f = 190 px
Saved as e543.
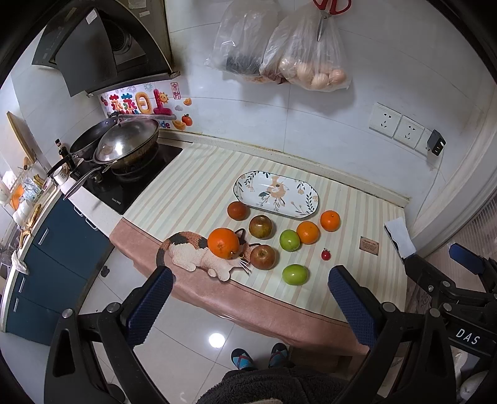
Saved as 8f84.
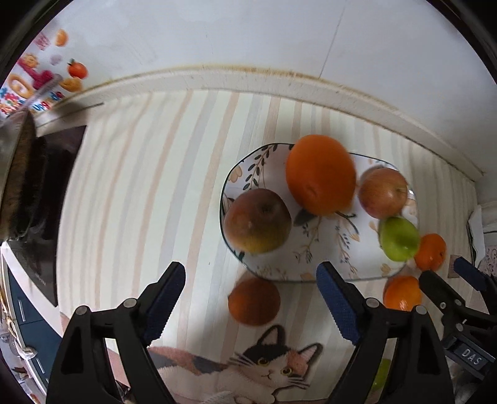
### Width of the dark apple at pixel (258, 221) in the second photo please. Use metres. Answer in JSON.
{"answer_m": 0.064}

